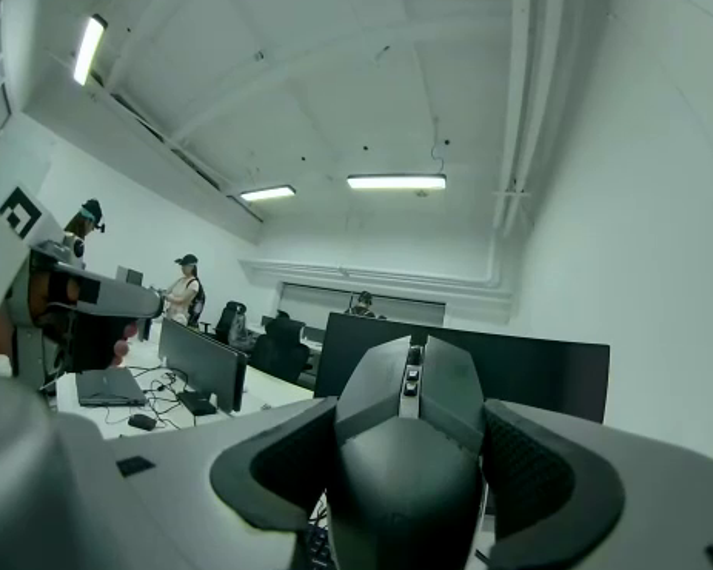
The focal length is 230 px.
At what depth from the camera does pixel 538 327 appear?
174.9 cm

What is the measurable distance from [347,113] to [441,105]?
109.3 cm

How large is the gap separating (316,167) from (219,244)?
2824mm

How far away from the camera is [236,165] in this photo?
4023 millimetres

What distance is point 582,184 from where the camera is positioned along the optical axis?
38.96 inches

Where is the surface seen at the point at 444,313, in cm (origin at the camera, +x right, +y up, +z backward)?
(143.7, -47.5, -363.5)

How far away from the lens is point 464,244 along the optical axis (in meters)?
3.375

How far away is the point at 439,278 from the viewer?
3.123m

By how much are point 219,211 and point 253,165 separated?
1.540 meters

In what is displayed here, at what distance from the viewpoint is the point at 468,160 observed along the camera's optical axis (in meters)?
2.481

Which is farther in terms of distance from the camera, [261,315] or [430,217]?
[261,315]

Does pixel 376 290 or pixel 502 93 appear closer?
pixel 502 93

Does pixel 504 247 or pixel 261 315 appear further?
pixel 261 315

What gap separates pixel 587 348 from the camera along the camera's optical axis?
0.962 ft

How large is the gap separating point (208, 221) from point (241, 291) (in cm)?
168.4

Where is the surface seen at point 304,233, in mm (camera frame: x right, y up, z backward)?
(-1125, 1085, -4989)

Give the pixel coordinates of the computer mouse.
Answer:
(405, 498)

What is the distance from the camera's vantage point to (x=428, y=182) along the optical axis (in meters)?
2.341
